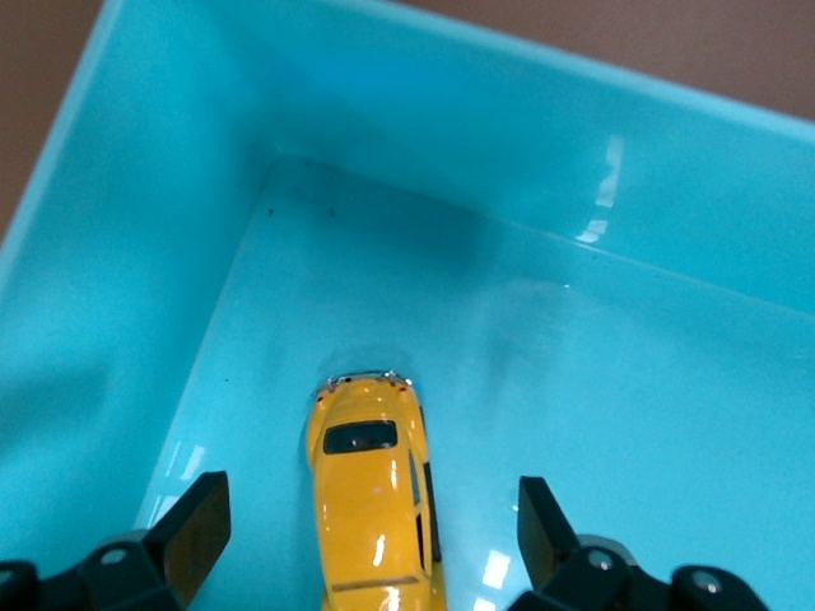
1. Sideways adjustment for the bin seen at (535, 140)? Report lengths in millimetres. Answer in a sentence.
The TCP must translate sideways to align with the bin seen at (535, 140), by 53 millimetres to the right.
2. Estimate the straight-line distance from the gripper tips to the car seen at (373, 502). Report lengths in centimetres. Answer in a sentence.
From the end effector fingertips to the car seen at (373, 502) it is 0.7 centimetres.
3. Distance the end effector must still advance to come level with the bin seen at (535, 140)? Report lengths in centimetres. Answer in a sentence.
Along where the gripper points, the separation between its tips and the bin seen at (535, 140) is 1.3 centimetres.
